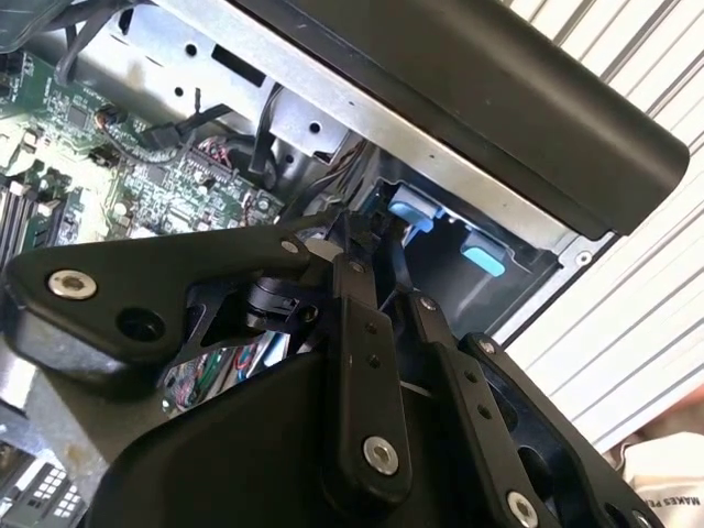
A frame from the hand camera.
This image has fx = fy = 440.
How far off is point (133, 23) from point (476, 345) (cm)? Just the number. 18.6
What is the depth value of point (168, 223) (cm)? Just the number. 31.3
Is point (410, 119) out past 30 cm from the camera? no
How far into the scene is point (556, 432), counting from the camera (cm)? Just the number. 9.1
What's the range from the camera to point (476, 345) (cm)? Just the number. 11.3
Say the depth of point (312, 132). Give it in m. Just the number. 0.198
